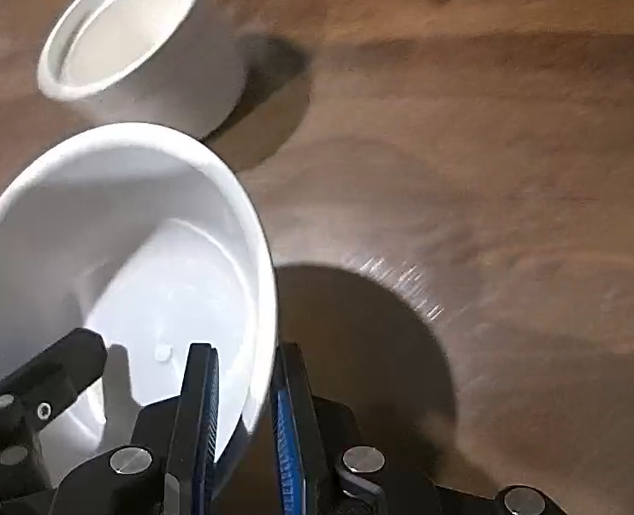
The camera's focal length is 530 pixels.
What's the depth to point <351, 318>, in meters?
0.182 meters.
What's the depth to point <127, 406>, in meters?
0.158 meters.
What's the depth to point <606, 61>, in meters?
0.181 meters.
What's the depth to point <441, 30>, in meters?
0.214 meters.
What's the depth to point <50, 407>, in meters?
0.133 meters.
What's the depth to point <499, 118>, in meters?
0.190 meters.
